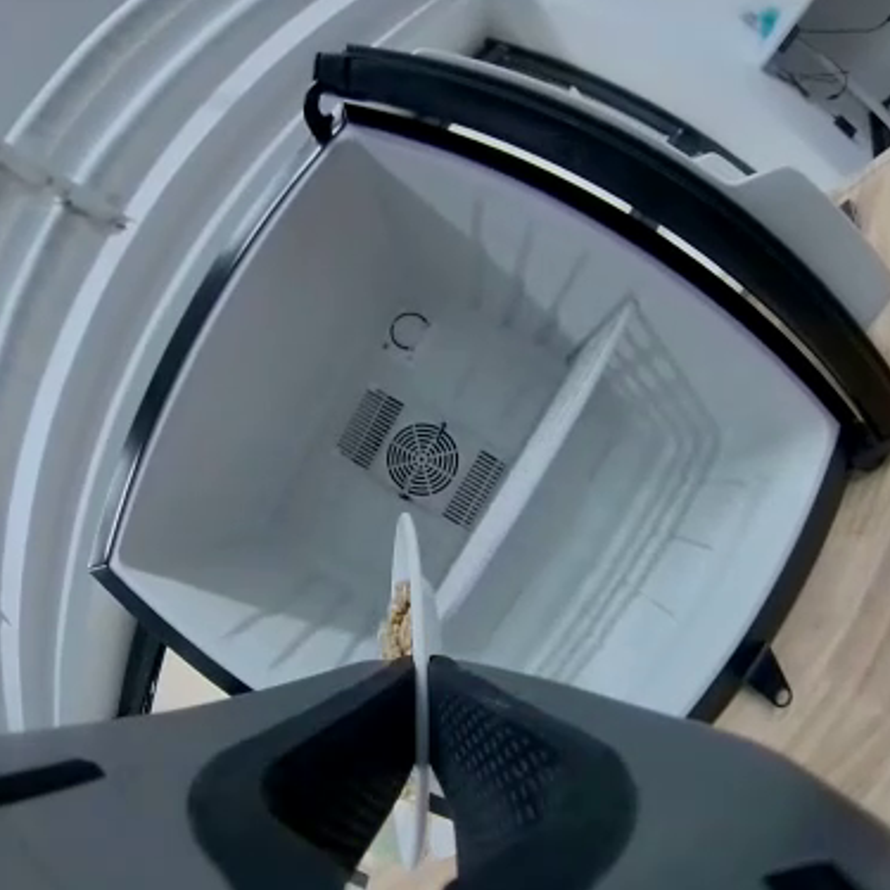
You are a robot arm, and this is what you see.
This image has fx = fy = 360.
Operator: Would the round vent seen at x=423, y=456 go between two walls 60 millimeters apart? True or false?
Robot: false
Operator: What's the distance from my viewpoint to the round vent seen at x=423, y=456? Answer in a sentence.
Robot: In this image, the depth of the round vent seen at x=423, y=456 is roughly 15.9 inches.
